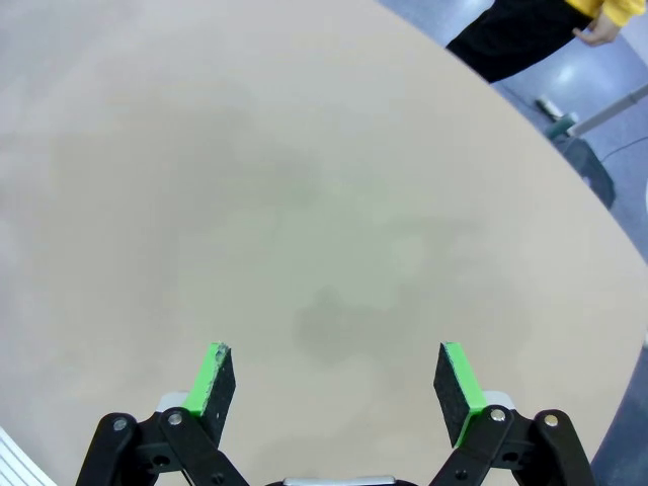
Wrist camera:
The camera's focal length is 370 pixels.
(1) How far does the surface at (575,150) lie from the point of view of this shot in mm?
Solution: 888 millimeters
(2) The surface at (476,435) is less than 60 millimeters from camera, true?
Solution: No
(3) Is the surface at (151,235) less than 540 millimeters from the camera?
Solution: Yes
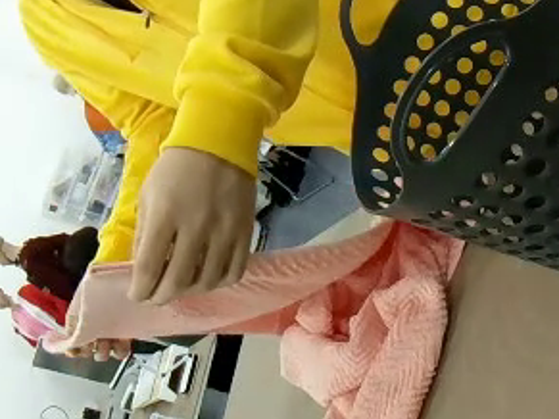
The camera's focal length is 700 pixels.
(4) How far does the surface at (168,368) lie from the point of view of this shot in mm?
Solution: 2416 millimeters
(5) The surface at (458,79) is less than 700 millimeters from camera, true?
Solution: Yes
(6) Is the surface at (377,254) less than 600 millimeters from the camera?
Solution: No
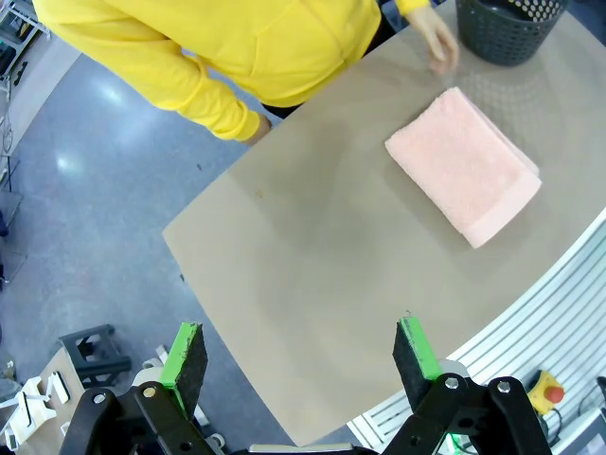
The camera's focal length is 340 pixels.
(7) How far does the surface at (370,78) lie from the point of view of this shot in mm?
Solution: 697 millimeters
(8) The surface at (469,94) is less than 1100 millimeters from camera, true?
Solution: Yes
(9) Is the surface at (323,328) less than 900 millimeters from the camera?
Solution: Yes
